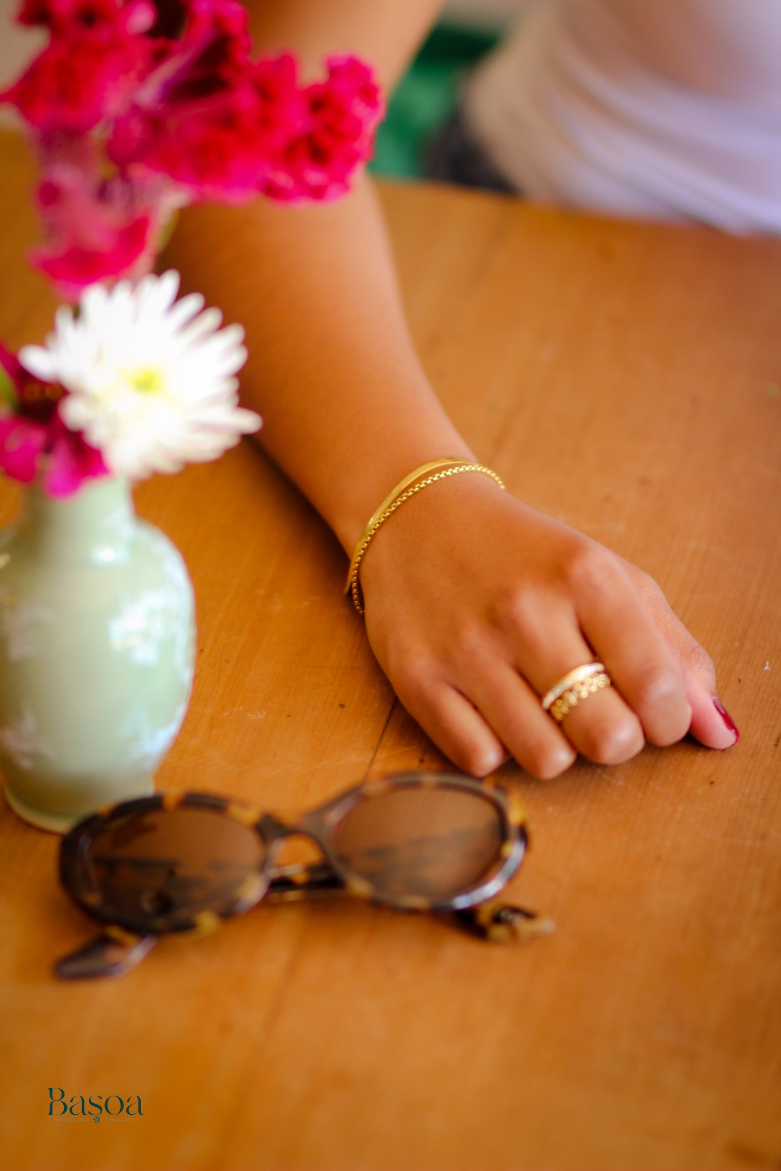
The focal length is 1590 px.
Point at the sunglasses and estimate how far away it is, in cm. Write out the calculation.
Location: (245, 847)
Endpoints: (62, 882), (526, 840)
Apparent size = sqrt((526 - 62)**2 + (882 - 840)**2) = 466 px
Actual size ~ 12.8 cm
Distance = focal length * actual size / apparent size = 1590 * 12.8 / 466 = 43.7 cm
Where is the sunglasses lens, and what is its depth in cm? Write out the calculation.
Location: (171, 867)
Endpoints: (89, 879), (262, 850)
Apparent size = sqrt((262 - 89)**2 + (879 - 850)**2) = 175 px
Actual size ~ 4.8 cm
Distance = focal length * actual size / apparent size = 1590 * 4.8 / 175 = 43.6 cm
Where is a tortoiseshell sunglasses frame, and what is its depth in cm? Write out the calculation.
Location: (298, 875)
Endpoints: (62, 882), (526, 847)
Apparent size = sqrt((526 - 62)**2 + (882 - 847)**2) = 465 px
Actual size ~ 12.8 cm
Distance = focal length * actual size / apparent size = 1590 * 12.8 / 465 = 43.8 cm
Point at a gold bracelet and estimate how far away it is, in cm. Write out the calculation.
Location: (398, 501)
Endpoints: (345, 591), (454, 459)
Apparent size = sqrt((454 - 345)**2 + (591 - 459)**2) = 171 px
Actual size ~ 5.9 cm
Distance = focal length * actual size / apparent size = 1590 * 5.9 / 171 = 54.9 cm
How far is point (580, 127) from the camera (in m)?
0.818
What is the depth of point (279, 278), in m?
0.622
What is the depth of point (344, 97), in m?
0.385
